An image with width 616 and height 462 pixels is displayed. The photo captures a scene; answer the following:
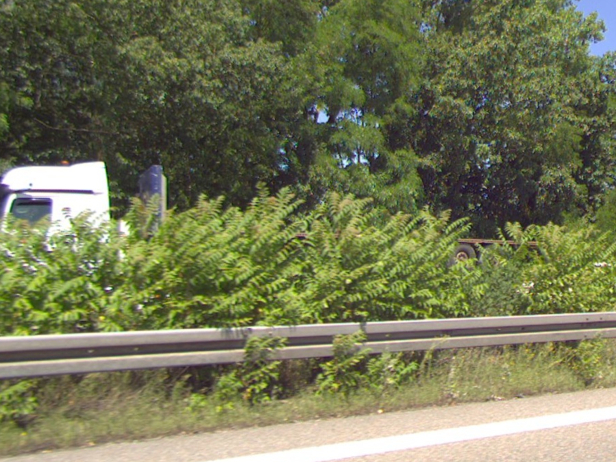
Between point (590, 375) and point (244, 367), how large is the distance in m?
3.79

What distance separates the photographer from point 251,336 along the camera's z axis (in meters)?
5.98

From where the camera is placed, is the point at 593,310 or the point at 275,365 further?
the point at 593,310

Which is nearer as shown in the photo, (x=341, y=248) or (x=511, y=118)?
(x=341, y=248)

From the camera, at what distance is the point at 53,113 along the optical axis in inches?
1283

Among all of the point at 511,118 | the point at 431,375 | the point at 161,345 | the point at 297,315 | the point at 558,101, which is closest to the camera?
the point at 161,345

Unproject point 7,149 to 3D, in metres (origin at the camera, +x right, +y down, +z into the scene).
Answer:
(-12.86, -3.39, 32.55)

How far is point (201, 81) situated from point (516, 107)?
660 inches

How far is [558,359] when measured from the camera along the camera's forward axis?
748 cm

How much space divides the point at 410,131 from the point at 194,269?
116 ft

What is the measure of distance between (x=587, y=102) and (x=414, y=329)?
1494 inches

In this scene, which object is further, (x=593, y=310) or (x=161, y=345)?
(x=593, y=310)

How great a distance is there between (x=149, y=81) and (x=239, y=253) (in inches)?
891

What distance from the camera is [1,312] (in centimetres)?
626

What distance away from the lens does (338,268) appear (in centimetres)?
689

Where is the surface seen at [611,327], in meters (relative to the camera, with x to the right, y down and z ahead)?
(3.65, 1.12, 7.63)

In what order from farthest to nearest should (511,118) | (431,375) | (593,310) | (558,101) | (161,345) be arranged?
1. (511,118)
2. (558,101)
3. (593,310)
4. (431,375)
5. (161,345)

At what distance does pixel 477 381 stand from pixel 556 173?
1247 inches

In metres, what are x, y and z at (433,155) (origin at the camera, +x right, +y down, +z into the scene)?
(6.92, -4.02, 36.68)

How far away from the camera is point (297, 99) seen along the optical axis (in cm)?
3197

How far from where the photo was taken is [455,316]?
6833 mm

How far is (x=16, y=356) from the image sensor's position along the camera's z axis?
5.53 meters

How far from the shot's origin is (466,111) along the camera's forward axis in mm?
33150
